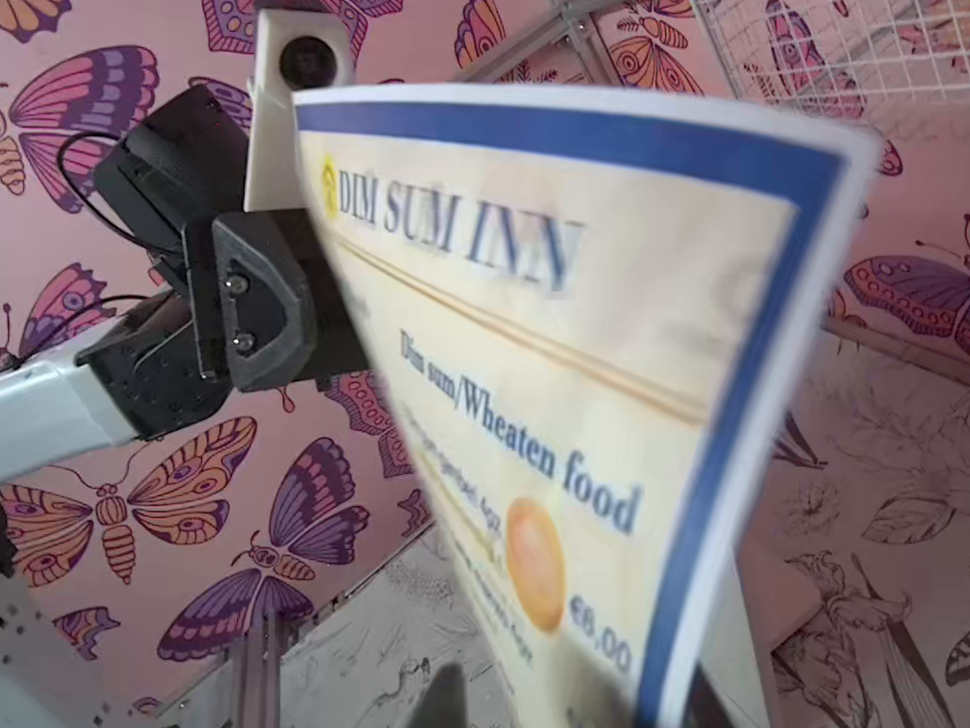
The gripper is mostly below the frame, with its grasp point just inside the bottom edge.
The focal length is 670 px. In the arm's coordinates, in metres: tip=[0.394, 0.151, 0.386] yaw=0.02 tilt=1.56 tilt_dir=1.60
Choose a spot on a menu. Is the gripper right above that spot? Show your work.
Menu: pixel (584, 249)
Spot straight below the gripper: (568, 702)
Error right in the picture ≈ 0.031 m
Error up in the picture ≈ 0.007 m
Picture right, in the arm's axes = (cos(yaw), sin(yaw)) = (cos(0.02), sin(0.02)) = (1.000, 0.020)
Picture up, in the arm's axes = (-sin(yaw), cos(yaw)) = (-0.020, 1.000)
Move = error right * picture right + error up * picture up = 0.031 * (1.000, 0.020) + 0.007 * (-0.020, 1.000) = (0.031, 0.008) m
New position = tip + move = (0.394, 0.151) + (0.031, 0.008) = (0.425, 0.159) m
Distance to move = sqrt(0.031^2 + 0.008^2) = 0.032 m
Lined up (within 0.02 m)? 0.032 >= 0.02, so no
